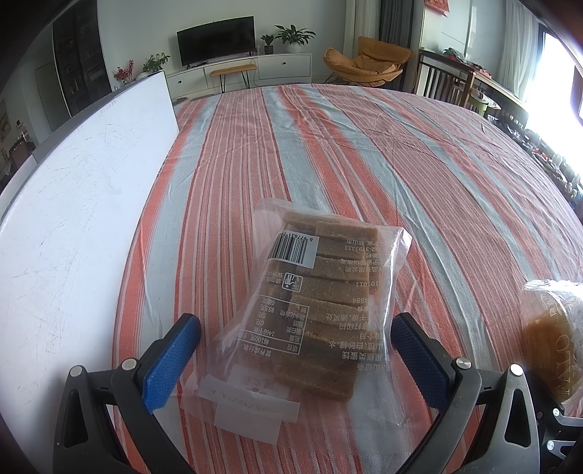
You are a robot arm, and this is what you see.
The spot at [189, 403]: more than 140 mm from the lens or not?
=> Nope
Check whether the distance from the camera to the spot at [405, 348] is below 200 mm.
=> Yep
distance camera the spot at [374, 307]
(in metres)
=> Maybe 0.096 m.
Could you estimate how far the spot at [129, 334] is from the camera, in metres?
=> It's roughly 0.102 m from the lens.
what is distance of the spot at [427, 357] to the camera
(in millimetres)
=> Somewhere near 69 mm.
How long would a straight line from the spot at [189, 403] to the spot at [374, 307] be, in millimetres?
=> Best guess: 103 mm.
